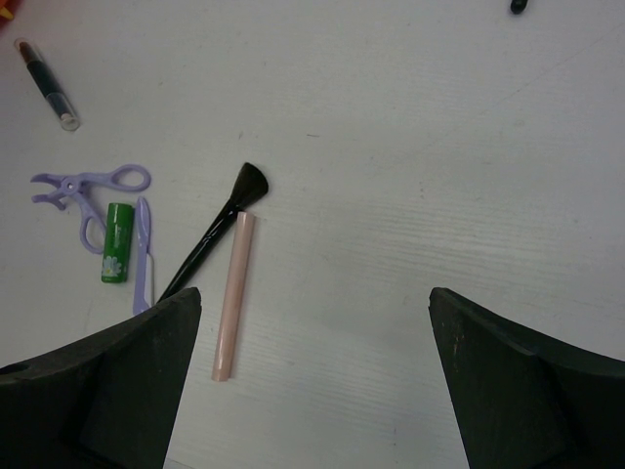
1. Would a 30 centimetres advance of the TCP along its approach vector fall short of the black brush at (250, 188)?
no
2. Please report the left/right offset of the green tube at (120, 217) from the gripper. Reply in plain English.
The TCP must translate sideways to align with the green tube at (120, 217), by 16.3 centimetres left.
3. quick check: the pale pink cylindrical stick at (222, 366) left or right of the tool tip
Reply in plain English.
With the gripper as reference, the pale pink cylindrical stick at (222, 366) sits to the left.
4. how far sideways is the black brush at (250, 188) from the tool tip
Reply in plain English.
The horizontal offset in the image from the tool tip to the black brush at (250, 188) is 4.9 centimetres left.
